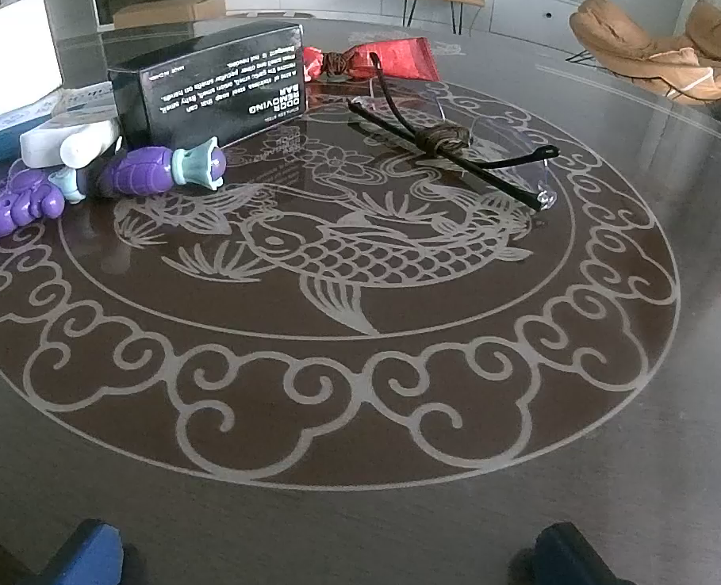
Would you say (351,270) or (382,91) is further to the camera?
(382,91)

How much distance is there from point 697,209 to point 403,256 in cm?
22.9

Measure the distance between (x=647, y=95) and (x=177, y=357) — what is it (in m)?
0.58

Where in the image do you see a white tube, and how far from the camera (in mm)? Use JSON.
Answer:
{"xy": [71, 147], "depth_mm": 221}

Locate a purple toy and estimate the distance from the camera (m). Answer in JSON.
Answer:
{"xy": [111, 182], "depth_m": 0.236}

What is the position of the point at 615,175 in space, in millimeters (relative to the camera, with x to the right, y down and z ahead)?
(165, -86, 291)

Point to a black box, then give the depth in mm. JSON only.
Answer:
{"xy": [214, 79], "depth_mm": 251}

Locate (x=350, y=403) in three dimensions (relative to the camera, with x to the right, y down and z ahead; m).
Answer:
(-0.003, 0.035, 0.151)

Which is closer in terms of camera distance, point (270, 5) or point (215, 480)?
point (215, 480)

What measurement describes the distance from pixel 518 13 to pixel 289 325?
291.7 centimetres

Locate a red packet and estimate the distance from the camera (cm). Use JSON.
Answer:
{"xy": [389, 56], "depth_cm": 36.2}

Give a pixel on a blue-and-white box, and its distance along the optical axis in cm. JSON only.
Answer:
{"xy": [8, 131], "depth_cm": 28.8}

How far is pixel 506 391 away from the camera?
6.21 inches

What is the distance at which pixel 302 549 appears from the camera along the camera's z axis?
115 millimetres

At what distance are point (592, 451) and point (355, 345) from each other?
88 mm

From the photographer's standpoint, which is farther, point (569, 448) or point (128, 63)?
point (128, 63)

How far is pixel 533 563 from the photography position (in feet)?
0.37

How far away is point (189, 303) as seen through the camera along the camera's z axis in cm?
18.3

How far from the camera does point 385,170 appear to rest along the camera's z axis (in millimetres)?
264

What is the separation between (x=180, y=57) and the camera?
0.753 feet

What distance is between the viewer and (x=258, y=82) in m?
0.27

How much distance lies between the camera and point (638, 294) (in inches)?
7.99
